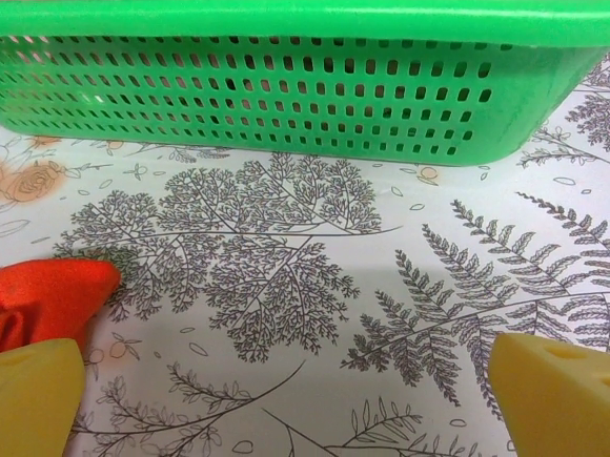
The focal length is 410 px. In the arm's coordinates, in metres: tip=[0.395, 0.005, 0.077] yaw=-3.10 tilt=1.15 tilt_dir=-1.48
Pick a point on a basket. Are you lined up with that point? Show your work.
Basket: pixel (438, 79)
Going straight down, the gripper lands at: (304, 416)
Offset right in the image ~ 0.056 m
Offset up in the image ~ 0.091 m
Image right, in the arm's axes = (cos(yaw), sin(yaw)) = (cos(-3.10), sin(-3.10)) = (-0.999, -0.042)
Image up, in the arm's axes = (-sin(yaw), cos(yaw)) = (0.042, -0.999)
Move = offset right * image right + offset up * image up = 0.056 * (-0.999, -0.042) + 0.091 * (0.042, -0.999) = (-0.052, -0.093) m
New position = tip + move = (0.395, 0.005) + (-0.052, -0.093) = (0.343, -0.088) m
Distance to move = sqrt((-0.052)**2 + (-0.093)**2) = 0.107 m
Lined up (within 0.02 m)? 0.107 >= 0.02, so no
